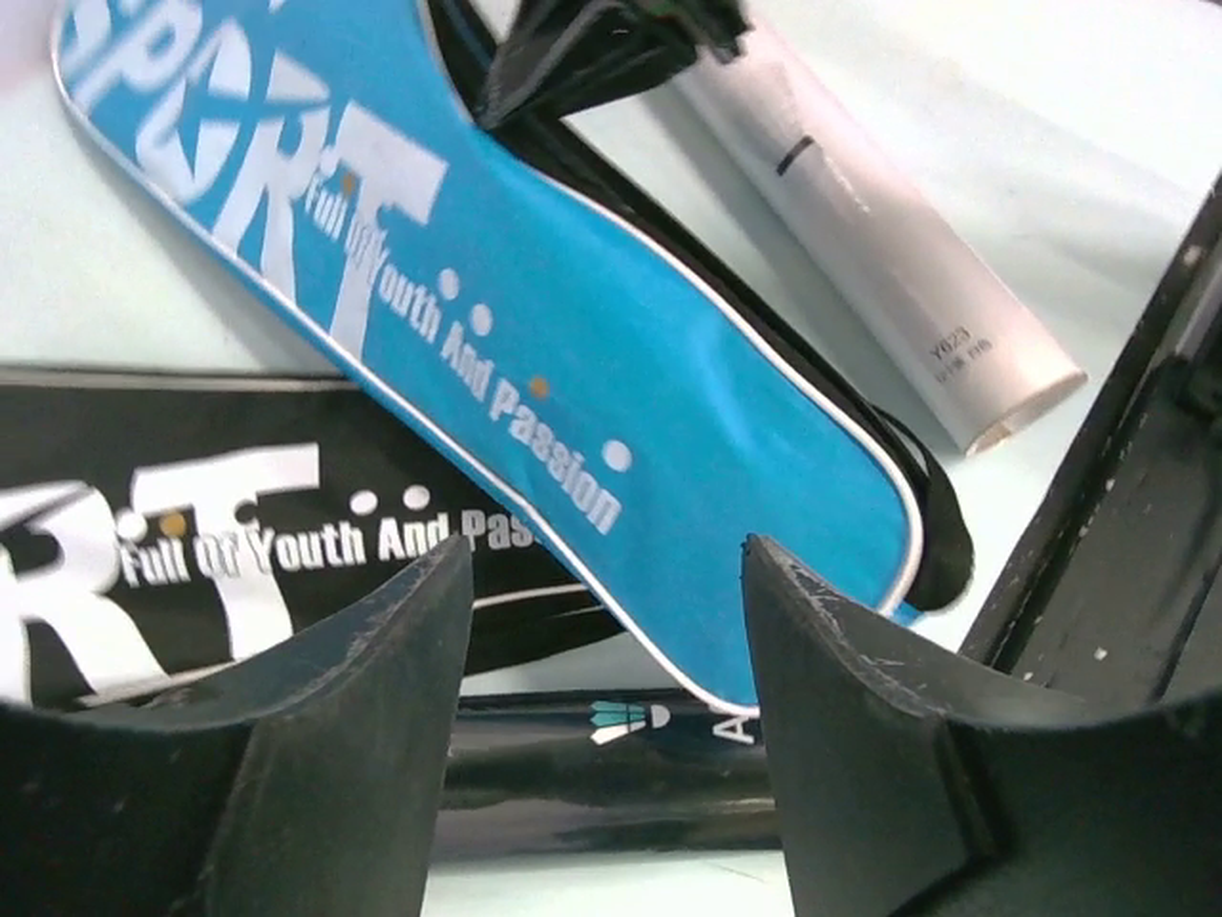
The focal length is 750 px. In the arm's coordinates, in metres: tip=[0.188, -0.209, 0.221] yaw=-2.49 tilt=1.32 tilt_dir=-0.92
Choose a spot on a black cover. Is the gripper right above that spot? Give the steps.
Black cover: at (218, 457)
Spot straight below the gripper: (617, 684)
Offset right in the image: about -0.189 m
Offset up in the image: about 0.108 m
Image right, in the arm's axes = (cos(yaw), sin(yaw)) = (cos(-2.49), sin(-2.49)) = (-0.795, -0.606)
Image up, in the arm's axes = (-sin(yaw), cos(yaw)) = (0.606, -0.795)
Move = offset right * image right + offset up * image up = -0.189 * (-0.795, -0.606) + 0.108 * (0.606, -0.795) = (0.216, 0.029) m
New position = tip + move = (0.188, -0.209) + (0.216, 0.029) = (0.404, -0.180) m
Distance to move = sqrt(0.216^2 + 0.029^2) = 0.218 m
Lined up (within 0.02 m)? 0.218 >= 0.02, so no
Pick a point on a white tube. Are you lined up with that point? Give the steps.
White tube: at (974, 352)
Spot straight below the gripper: (617, 684)
Offset right in the image: about 0.172 m
Offset up in the image: about 0.152 m
Image right, in the arm's axes = (cos(yaw), sin(yaw)) = (cos(-2.49), sin(-2.49)) = (-0.795, -0.606)
Image up, in the arm's axes = (-sin(yaw), cos(yaw)) = (0.606, -0.795)
Move = offset right * image right + offset up * image up = 0.172 * (-0.795, -0.606) + 0.152 * (0.606, -0.795) = (-0.045, -0.225) m
New position = tip + move = (0.188, -0.209) + (-0.045, -0.225) = (0.143, -0.434) m
Distance to move = sqrt((-0.045)^2 + (-0.225)^2) = 0.229 m
Lined up (within 0.02 m)? 0.229 >= 0.02, so no
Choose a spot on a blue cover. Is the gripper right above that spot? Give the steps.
Blue cover: at (527, 333)
Spot straight below the gripper: (617, 684)
Offset right in the image: about -0.031 m
Offset up in the image: about 0.114 m
Image right, in the arm's axes = (cos(yaw), sin(yaw)) = (cos(-2.49), sin(-2.49)) = (-0.795, -0.606)
Image up, in the arm's axes = (-sin(yaw), cos(yaw)) = (0.606, -0.795)
Move = offset right * image right + offset up * image up = -0.031 * (-0.795, -0.606) + 0.114 * (0.606, -0.795) = (0.094, -0.072) m
New position = tip + move = (0.188, -0.209) + (0.094, -0.072) = (0.282, -0.281) m
Distance to move = sqrt(0.094^2 + (-0.072)^2) = 0.118 m
Lined up (within 0.02 m)? 0.118 >= 0.02, so no
